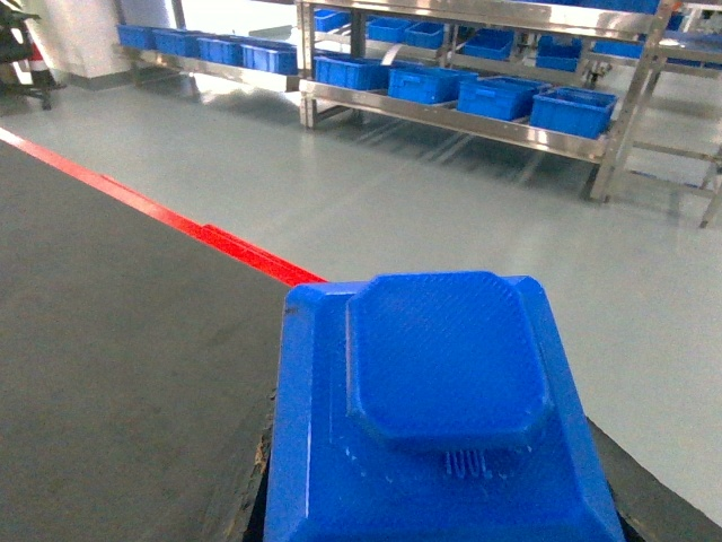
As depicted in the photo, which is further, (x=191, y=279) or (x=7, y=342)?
(x=191, y=279)

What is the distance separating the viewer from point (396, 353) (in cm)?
6.5

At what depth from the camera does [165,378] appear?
415 millimetres

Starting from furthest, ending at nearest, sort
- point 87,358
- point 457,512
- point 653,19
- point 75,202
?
point 653,19 → point 75,202 → point 87,358 → point 457,512

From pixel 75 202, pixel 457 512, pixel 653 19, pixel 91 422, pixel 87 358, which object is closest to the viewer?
pixel 457 512

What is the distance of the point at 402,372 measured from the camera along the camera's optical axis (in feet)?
0.208

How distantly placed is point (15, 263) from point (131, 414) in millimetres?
322

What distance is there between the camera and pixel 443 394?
62 millimetres

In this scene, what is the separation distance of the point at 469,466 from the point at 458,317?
0.069 feet

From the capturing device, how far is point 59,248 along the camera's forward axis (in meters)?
0.584

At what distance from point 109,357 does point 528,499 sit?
0.463 m

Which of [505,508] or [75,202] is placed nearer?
[505,508]

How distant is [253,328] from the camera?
0.473m

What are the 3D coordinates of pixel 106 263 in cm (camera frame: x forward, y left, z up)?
(56.1, 32.7, 2.4)

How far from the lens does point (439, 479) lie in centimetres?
6.2

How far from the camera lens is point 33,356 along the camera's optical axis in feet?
1.419

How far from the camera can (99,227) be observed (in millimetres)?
629

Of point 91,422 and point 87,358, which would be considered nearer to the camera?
point 91,422

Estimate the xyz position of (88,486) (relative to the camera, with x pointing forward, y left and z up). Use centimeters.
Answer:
(33.1, 20.6, -14.9)

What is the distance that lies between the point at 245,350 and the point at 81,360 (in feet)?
0.498

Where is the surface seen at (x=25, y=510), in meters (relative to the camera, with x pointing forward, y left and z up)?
(0.315, 0.240, -0.159)

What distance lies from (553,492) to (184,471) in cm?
34.7
